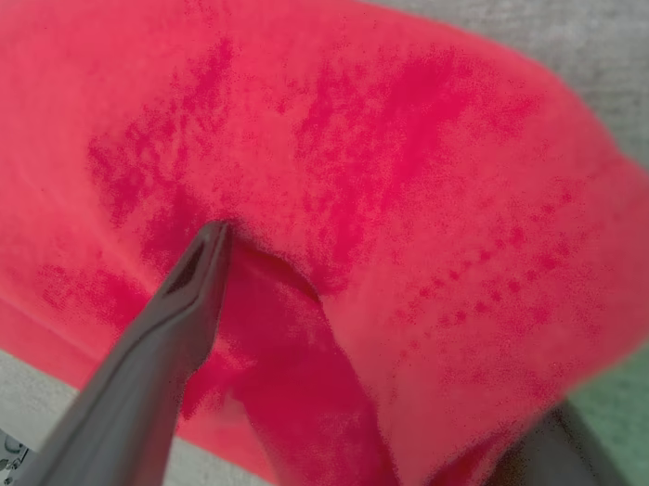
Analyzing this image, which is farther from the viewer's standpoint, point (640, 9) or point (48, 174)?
point (48, 174)

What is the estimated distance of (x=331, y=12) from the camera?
0.080m

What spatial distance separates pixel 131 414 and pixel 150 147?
6.2 cm

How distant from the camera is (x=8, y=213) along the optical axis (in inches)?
5.55

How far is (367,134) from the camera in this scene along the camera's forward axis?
8.3 centimetres

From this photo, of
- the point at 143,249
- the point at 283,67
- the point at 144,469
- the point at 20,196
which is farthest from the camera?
the point at 20,196

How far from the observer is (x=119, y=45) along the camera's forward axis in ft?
0.336

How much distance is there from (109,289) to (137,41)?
2.71 inches

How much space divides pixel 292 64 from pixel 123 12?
0.047 m

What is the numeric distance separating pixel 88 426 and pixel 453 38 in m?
0.079

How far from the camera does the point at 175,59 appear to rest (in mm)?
96

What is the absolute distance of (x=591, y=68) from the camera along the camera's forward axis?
7.2 centimetres

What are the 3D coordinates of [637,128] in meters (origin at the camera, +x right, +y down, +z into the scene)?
(0.050, -0.018, 0.071)

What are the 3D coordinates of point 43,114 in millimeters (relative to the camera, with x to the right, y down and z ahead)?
(-76, -35, 118)

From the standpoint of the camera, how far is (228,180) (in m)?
0.099

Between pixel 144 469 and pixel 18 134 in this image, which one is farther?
pixel 18 134

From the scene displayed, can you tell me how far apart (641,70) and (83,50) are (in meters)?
0.118

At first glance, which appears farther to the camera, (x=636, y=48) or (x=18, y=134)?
(x=18, y=134)

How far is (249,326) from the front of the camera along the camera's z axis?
0.107 metres

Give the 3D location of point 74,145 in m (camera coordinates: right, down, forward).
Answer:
(-0.063, -0.025, 0.111)

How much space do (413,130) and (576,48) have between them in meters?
0.029

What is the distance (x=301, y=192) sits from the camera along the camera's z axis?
0.302 feet

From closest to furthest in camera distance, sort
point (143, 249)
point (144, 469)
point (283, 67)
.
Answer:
point (144, 469), point (283, 67), point (143, 249)
